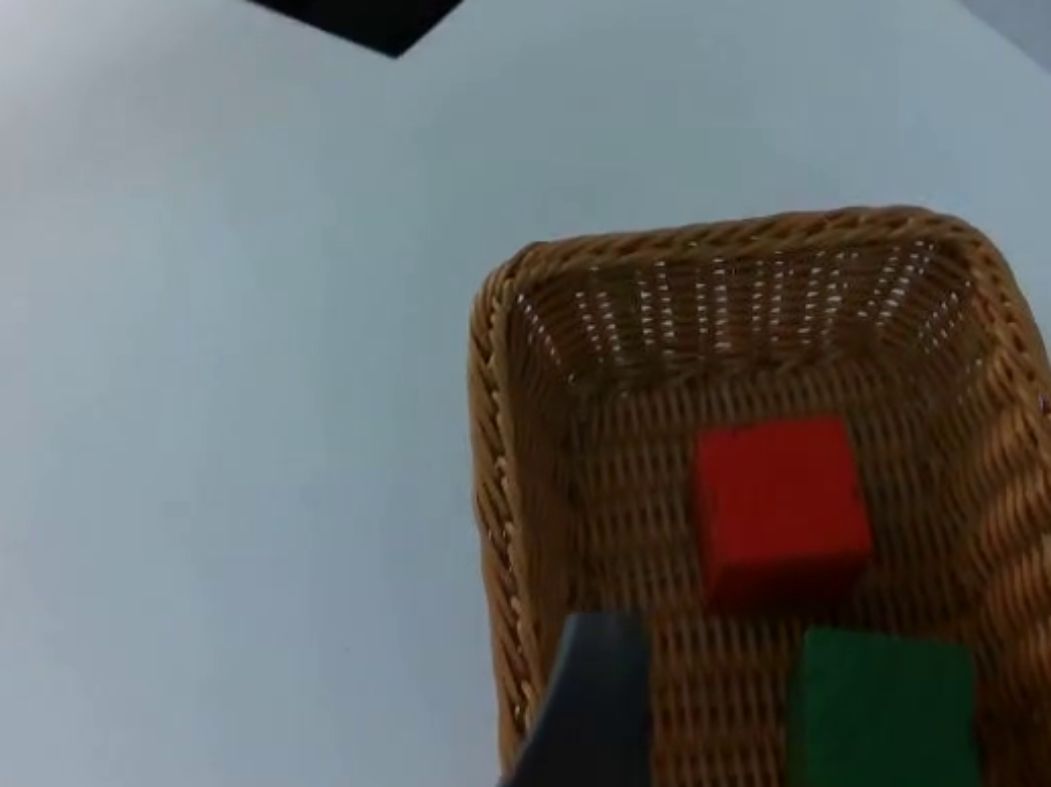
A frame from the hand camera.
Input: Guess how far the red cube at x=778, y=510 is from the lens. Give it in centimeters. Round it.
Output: 40
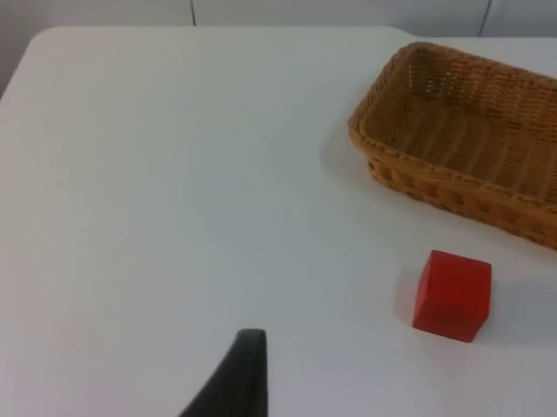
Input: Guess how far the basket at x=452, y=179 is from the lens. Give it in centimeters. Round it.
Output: 47
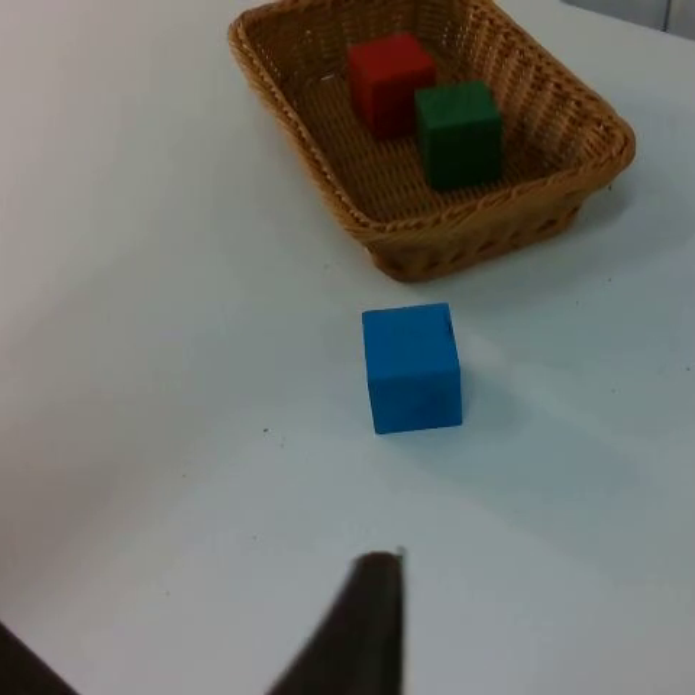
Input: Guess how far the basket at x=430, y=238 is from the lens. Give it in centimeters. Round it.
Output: 51
